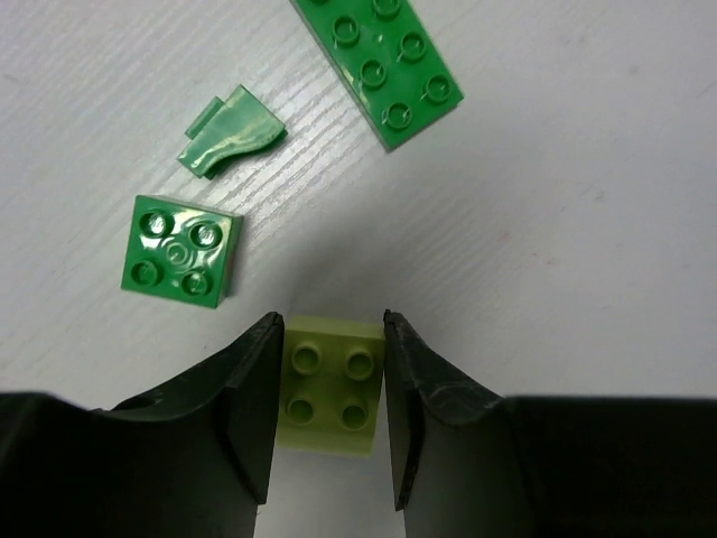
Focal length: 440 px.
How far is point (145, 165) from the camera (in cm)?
15.4
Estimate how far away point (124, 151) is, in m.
0.153
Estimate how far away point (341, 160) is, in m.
0.160
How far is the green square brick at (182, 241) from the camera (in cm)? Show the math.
Real size ≈ 3.1 cm
Opposite edges: (171, 298), (190, 205)
Apparent size = sqrt((190 - 171)^2 + (298 - 205)^2) = 95 px
Depth = focal length * real size / apparent size = 440 * 3.1 / 95 = 14.4 cm
